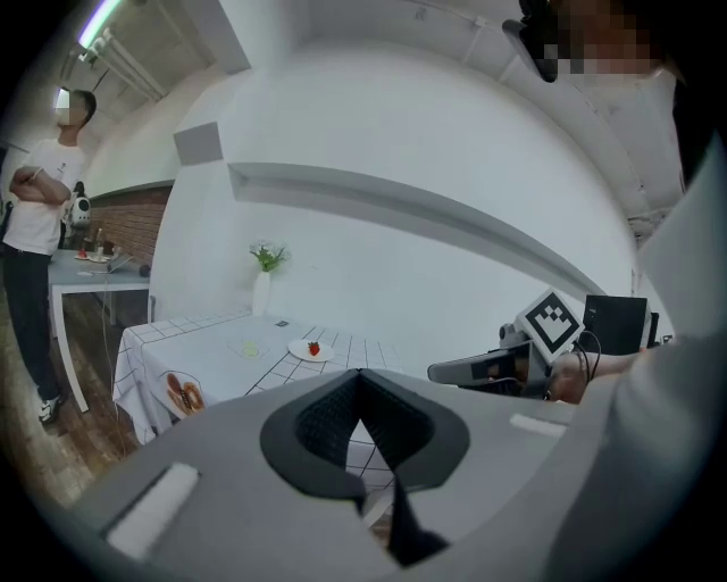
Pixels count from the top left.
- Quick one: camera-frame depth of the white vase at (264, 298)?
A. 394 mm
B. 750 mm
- B
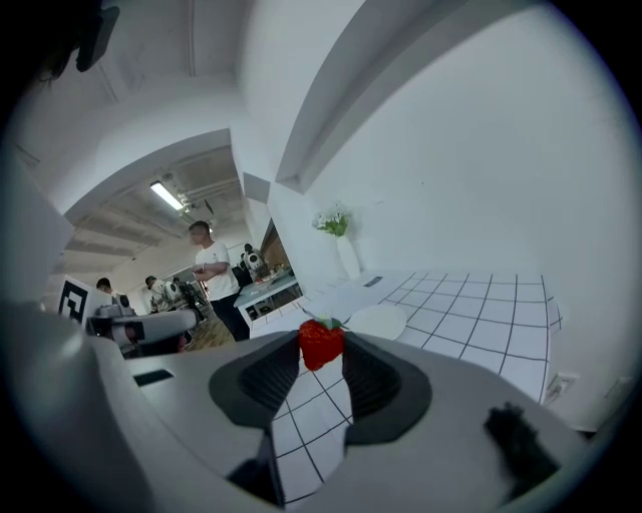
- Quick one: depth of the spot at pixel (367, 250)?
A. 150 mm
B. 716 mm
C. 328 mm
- B
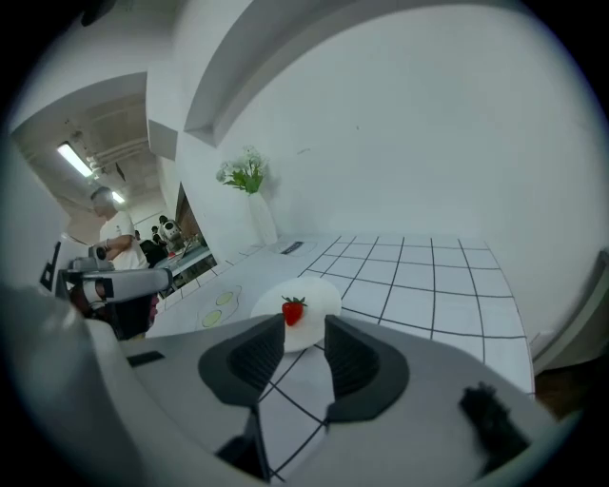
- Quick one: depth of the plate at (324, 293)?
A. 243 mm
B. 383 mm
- A
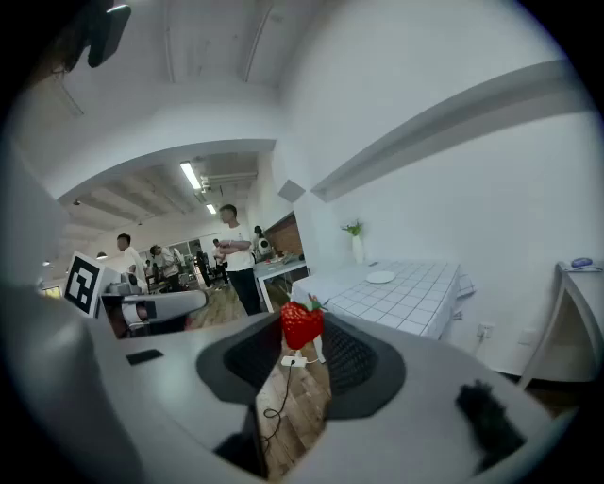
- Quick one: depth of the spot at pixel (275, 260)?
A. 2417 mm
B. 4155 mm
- A
